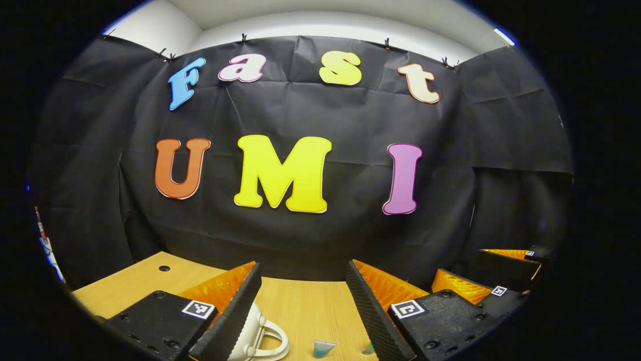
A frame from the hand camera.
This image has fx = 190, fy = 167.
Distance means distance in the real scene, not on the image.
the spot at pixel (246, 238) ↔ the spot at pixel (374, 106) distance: 29 inches
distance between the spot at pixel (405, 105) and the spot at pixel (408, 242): 24 inches
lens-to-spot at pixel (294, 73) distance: 24 inches
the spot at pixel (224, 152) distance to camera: 23 inches
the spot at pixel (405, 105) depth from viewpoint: 24 inches
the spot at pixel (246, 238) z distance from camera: 23 inches
